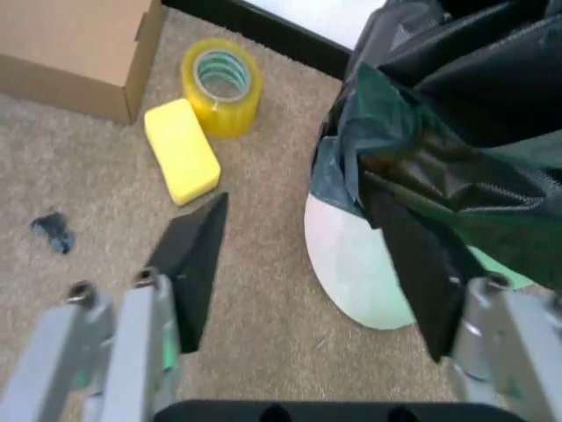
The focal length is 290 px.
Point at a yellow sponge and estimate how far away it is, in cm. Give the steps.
Pixel: (190, 166)
Edges: (158, 160), (206, 141)
Size in pixels = √((206 - 158)² + (160 - 141)²) = 52 px
Physical size ≈ 6.6 cm
Distance = focal length × physical size / size in pixels = 290 × 6.6 / 52 = 36.8 cm
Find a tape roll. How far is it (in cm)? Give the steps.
Pixel: (215, 63)
Edges: (183, 87), (261, 87)
Size in pixels = 261 - 183 = 78 px
Physical size ≈ 11.8 cm
Distance = focal length × physical size / size in pixels = 290 × 11.8 / 78 = 43.9 cm
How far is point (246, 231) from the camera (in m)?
0.398
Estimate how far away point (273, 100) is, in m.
0.500
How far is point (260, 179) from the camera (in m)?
0.435
